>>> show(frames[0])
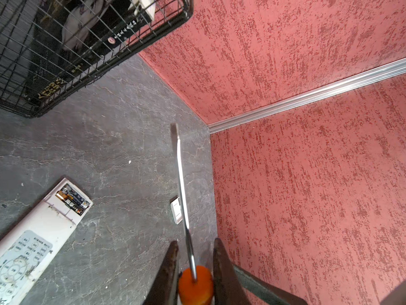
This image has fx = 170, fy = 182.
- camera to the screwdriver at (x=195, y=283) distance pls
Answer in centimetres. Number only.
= 7.2
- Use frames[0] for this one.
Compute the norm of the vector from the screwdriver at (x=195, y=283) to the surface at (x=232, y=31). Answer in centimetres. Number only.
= 51.6
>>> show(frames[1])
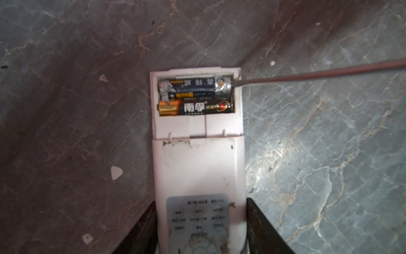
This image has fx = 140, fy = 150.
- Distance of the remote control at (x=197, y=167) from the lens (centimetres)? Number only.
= 7.9
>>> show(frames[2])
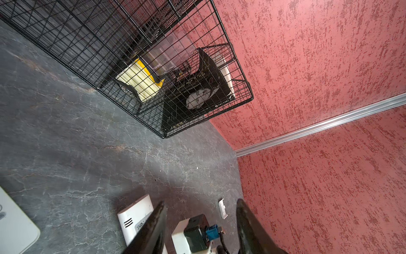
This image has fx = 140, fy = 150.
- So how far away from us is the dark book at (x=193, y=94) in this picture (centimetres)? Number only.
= 38.3
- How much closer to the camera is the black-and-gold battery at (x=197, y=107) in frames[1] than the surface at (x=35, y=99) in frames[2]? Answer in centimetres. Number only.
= 11.4
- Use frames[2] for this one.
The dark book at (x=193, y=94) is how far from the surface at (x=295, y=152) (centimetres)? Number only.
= 74.2
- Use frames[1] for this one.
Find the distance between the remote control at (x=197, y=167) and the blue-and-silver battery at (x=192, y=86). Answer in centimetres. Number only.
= 4.3
